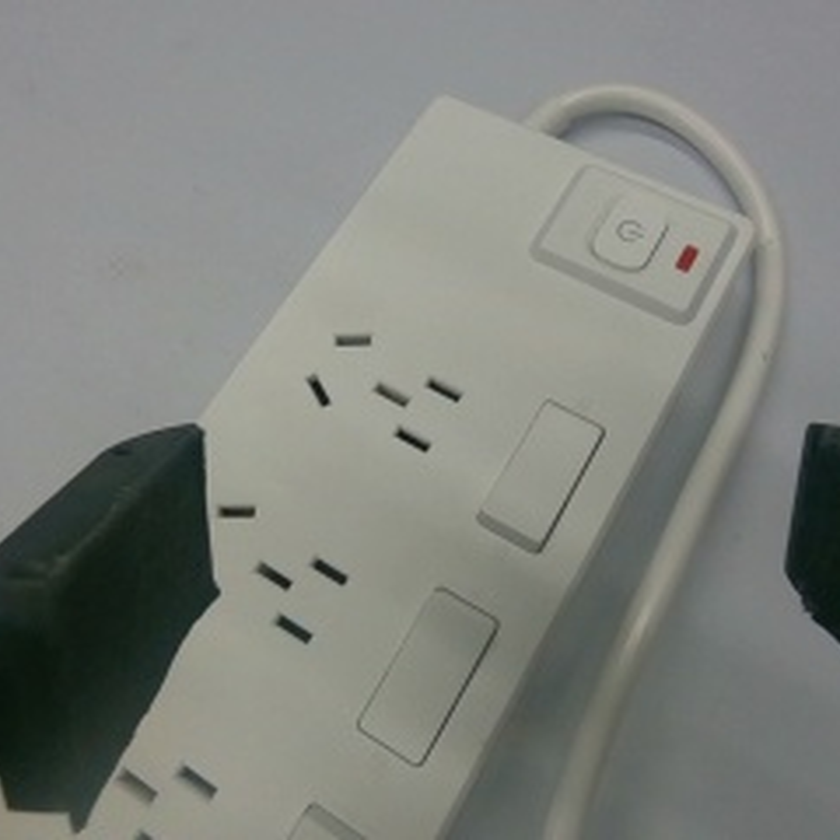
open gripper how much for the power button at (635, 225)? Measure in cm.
1.2 cm
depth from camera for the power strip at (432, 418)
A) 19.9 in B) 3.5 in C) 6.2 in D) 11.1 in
C)
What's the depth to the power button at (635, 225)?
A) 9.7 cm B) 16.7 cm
B)
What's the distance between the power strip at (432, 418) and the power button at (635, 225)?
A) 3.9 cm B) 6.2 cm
B)
